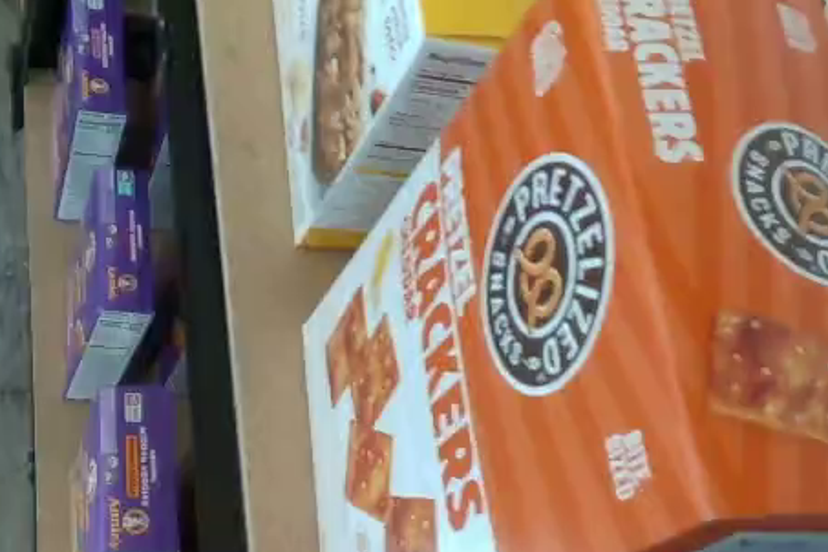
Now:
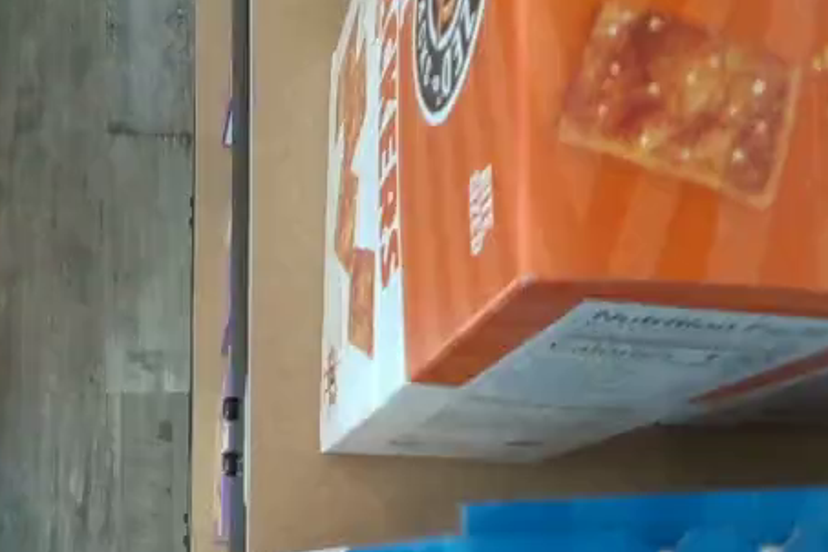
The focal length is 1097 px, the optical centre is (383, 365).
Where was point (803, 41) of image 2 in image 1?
out of view
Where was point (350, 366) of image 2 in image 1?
out of view
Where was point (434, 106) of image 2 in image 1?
[533, 381]
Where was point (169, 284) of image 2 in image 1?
[5, 543]
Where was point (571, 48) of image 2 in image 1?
[703, 343]
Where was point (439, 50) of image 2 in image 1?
[535, 338]
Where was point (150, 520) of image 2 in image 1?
out of view
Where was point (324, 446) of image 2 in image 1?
out of view
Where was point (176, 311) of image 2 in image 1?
out of view
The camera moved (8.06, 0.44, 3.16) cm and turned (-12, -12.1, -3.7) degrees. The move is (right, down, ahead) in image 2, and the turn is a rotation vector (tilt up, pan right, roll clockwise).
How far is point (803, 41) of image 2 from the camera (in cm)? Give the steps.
In image 1: out of view, so can't triangulate
Depth ≈ 16.7 cm
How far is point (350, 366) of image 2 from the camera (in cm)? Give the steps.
In image 1: out of view, so can't triangulate
Depth ≈ 30.1 cm
